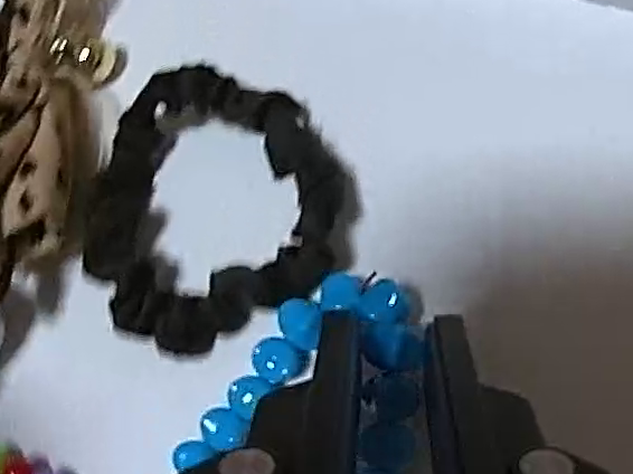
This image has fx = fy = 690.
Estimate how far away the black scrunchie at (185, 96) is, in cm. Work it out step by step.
Physical size ~ 6.2 cm
Edge pixels: (170, 352), (261, 93)
Size in the image = sqrt((261 - 170)**2 + (352 - 93)**2) = 275 px
Distance from the camera = focal length * physical size / size in the image = 690 * 6.2 / 275 = 15.6 cm
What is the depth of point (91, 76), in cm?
17.8
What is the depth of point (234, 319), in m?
0.14
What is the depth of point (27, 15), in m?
0.18
